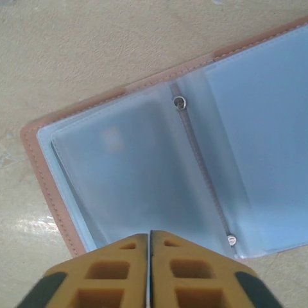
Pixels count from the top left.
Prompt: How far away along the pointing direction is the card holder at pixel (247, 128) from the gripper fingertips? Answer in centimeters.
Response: Around 3.7 cm

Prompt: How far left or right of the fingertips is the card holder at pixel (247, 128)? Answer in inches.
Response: 1.7 in to the right

